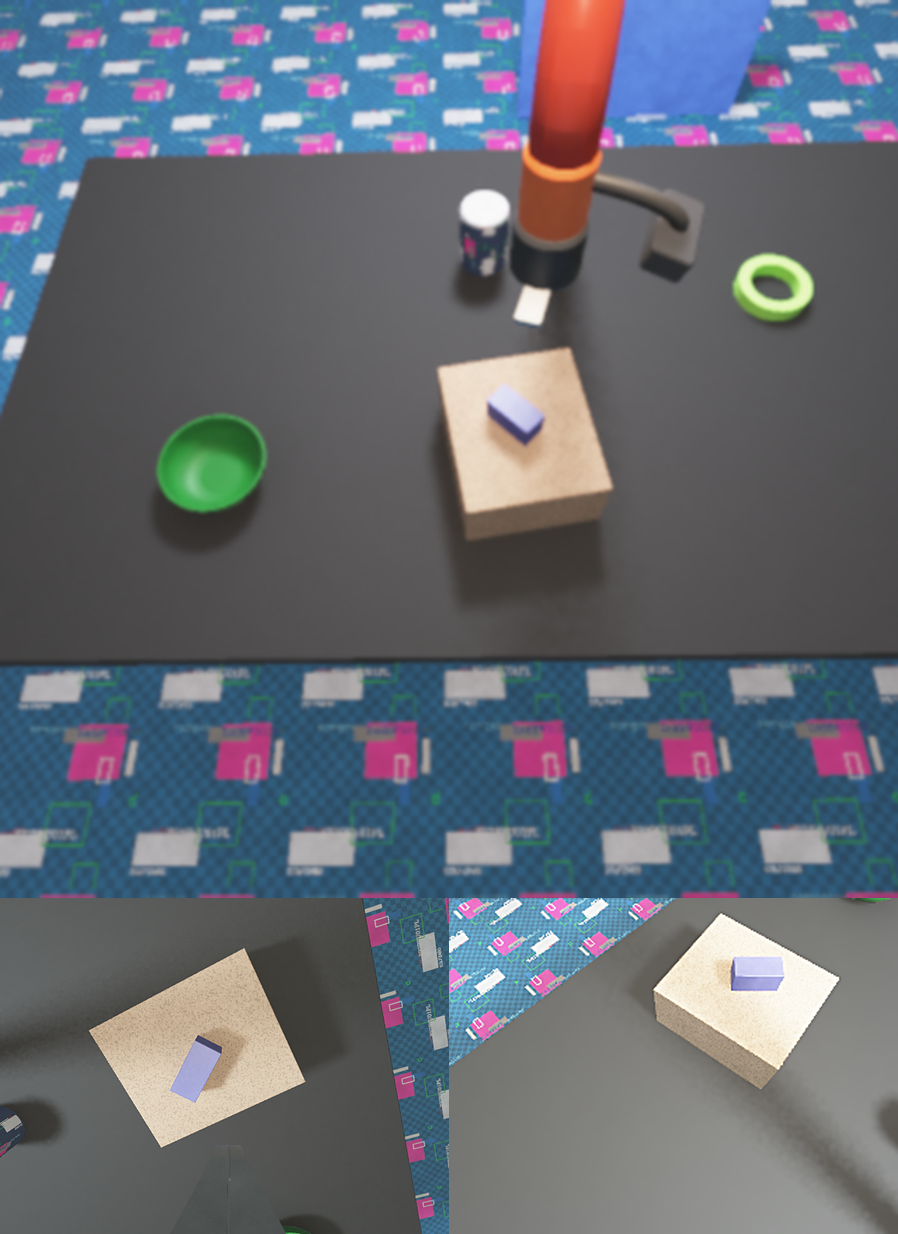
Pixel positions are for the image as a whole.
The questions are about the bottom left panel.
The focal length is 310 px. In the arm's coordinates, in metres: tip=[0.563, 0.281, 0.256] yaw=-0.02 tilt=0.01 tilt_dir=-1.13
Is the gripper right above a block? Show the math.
Block: at (196, 1068)
Spot straight below the gripper: (228, 1053)
Error right in the image ~ -0.036 m
Error up in the image ~ -0.010 m
Image right, in the arm's axes = (cos(yaw), sin(yaw)) = (cos(-0.02), sin(-0.02)) = (1.000, -0.020)
Image up, in the arm's axes = (-sin(yaw), cos(yaw)) = (0.020, 1.000)
Move = error right * image right + error up * image up = -0.036 * (1.000, -0.020) + (-0.010) * (0.020, 1.000) = (-0.036, -0.009) m
Goal = tip + move = (0.563, 0.281) + (-0.036, -0.009) = (0.527, 0.272) m
Distance to move = sqrt((-0.036)**2 + (-0.009)**2) = 0.037 m
Lined up (within 0.02 m)? 0.037 >= 0.02, so no
